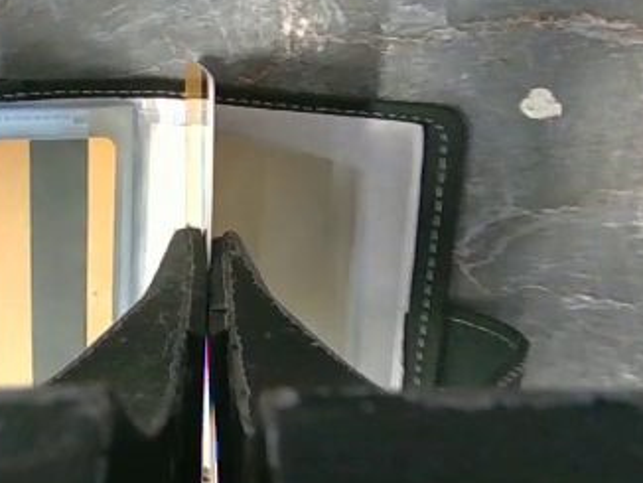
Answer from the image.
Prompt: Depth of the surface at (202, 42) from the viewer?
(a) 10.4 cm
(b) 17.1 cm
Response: (b)

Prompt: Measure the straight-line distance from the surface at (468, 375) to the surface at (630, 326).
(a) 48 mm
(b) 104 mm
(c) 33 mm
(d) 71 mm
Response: (c)

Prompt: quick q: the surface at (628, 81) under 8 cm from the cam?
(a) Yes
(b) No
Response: (b)

